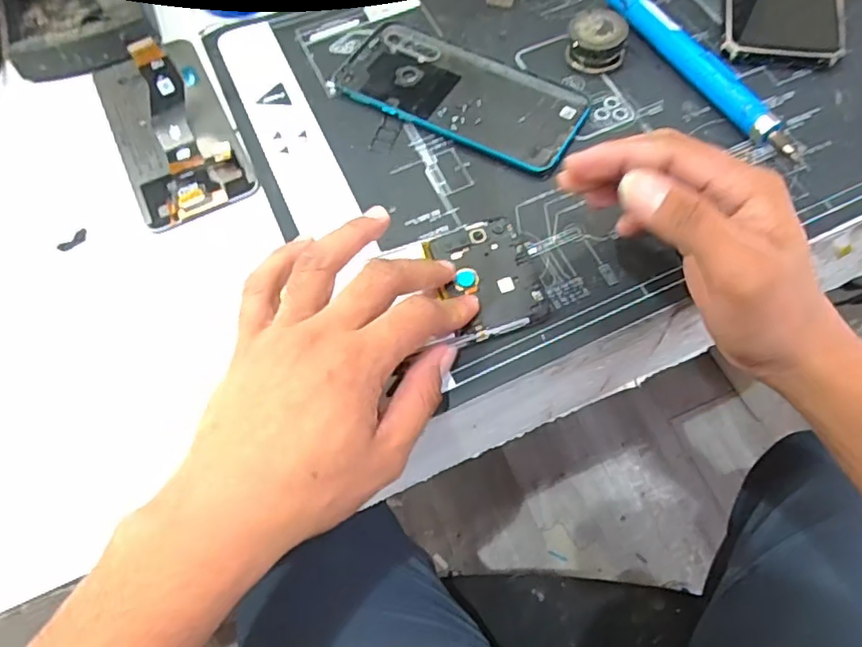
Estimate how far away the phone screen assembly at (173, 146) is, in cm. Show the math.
Endpoints: (137, 42), (205, 214)
Physical size ≈ 12.0 cm
Apparent size = √((205 - 137)² + (214 - 42)²) = 185 px
Focal length ≈ 600 px
Depth = focal length · physical size / apparent size = 600 · 12.0 / 185 = 38.9 cm
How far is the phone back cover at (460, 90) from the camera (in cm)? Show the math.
Endpoints: (356, 52), (573, 141)
Physical size ≈ 15.8 cm
Apparent size = √((573 - 356)² + (141 - 52)²) = 235 px
Depth = focal length · physical size / apparent size = 600 · 15.8 / 235 = 40.3 cm
